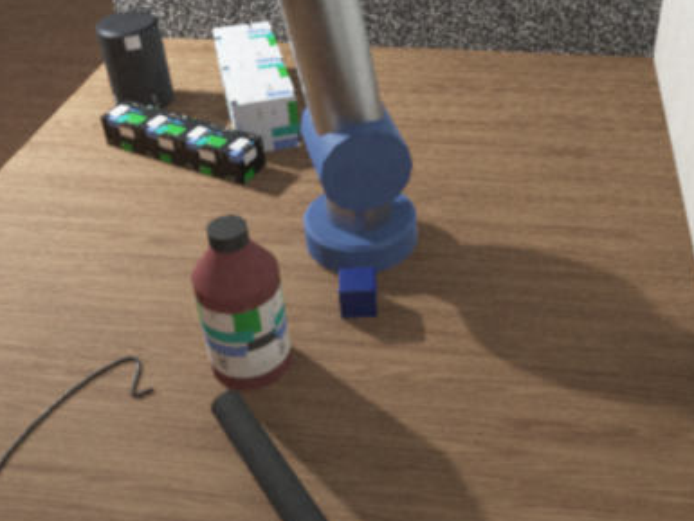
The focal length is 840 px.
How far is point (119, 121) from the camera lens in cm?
96.6

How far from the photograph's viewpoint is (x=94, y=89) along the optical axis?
3.670 ft

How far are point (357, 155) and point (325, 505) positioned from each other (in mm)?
284

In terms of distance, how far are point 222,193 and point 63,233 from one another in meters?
0.163

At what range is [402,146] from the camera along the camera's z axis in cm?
71.7

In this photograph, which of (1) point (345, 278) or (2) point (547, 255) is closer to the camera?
(1) point (345, 278)

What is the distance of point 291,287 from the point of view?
0.784 m

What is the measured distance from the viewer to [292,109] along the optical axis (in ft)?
3.092

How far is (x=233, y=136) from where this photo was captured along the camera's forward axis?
36.42 inches

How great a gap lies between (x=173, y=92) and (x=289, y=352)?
50.6 centimetres

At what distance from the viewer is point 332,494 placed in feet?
1.997

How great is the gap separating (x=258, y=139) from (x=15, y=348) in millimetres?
326

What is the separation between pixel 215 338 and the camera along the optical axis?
2.169 ft

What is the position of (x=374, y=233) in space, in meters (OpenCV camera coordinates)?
(0.025, -0.026, 0.781)

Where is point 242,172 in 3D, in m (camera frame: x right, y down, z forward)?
(-0.112, -0.096, 0.910)
